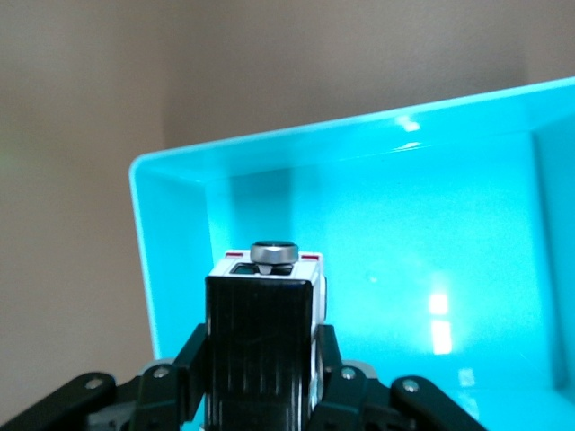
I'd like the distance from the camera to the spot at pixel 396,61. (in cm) I'd say 29.2 centimeters.
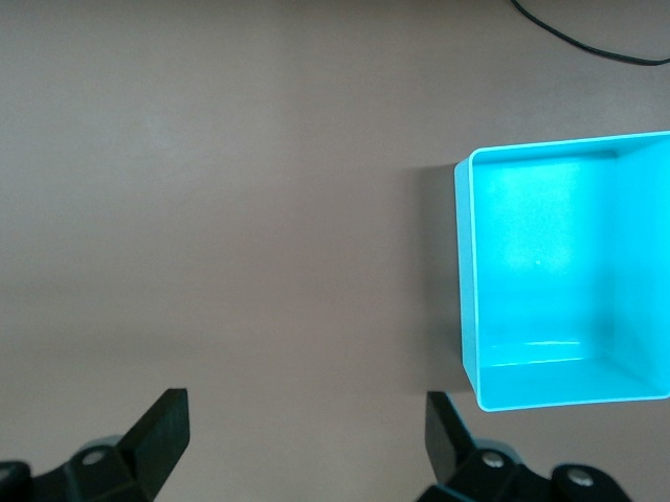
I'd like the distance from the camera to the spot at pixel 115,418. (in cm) I'd say 60.2 centimeters.
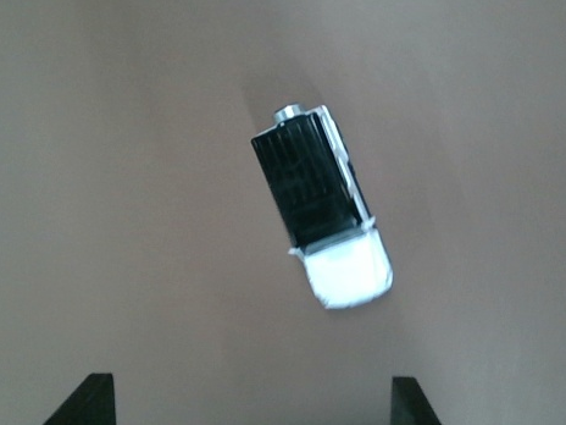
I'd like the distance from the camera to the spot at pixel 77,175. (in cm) I'd say 32.2 centimeters.
